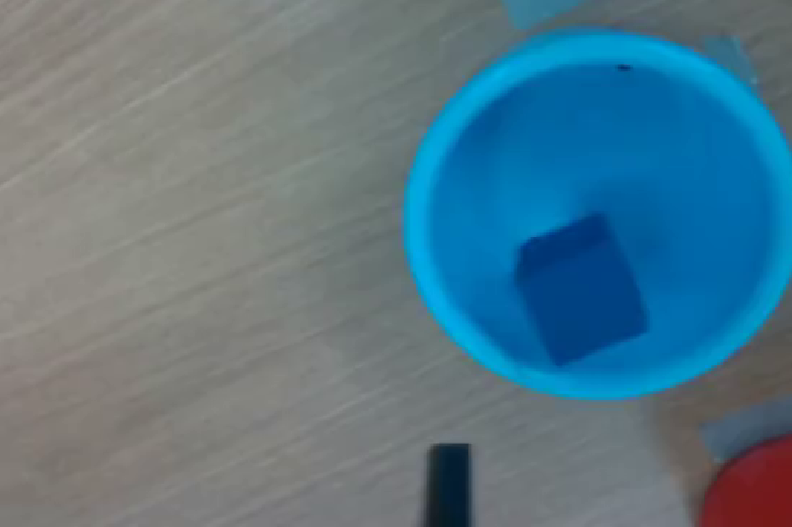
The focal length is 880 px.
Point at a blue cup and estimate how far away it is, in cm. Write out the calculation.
Location: (422, 223)
Edge pixels: (602, 29), (602, 398)
Apparent span = 398 - 29 = 369 px
Actual span: about 10.0 cm
Distance = focal length * actual span / apparent span = 880 * 10.0 / 369 = 23.8 cm
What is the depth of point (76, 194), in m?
0.310
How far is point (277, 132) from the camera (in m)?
0.299
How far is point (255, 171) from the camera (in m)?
0.304
